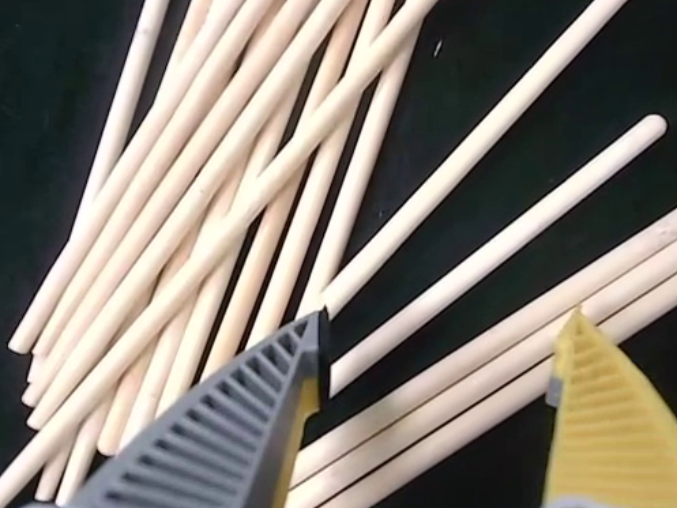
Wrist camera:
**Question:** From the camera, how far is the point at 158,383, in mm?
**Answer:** 153 millimeters

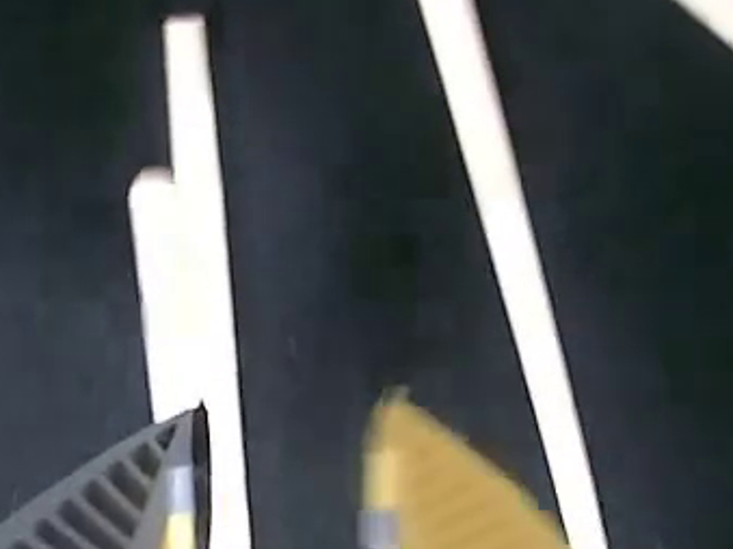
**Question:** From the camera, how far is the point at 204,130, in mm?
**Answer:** 121 millimeters

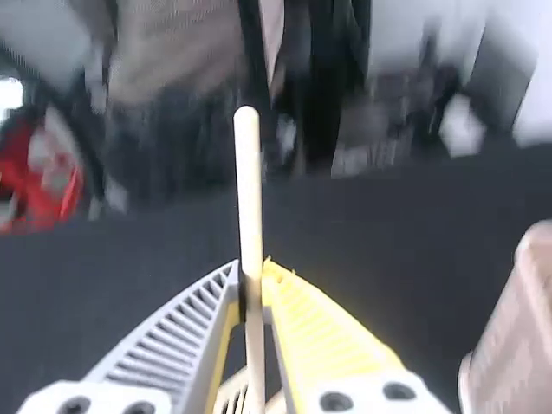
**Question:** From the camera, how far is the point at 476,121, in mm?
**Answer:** 1495 millimeters

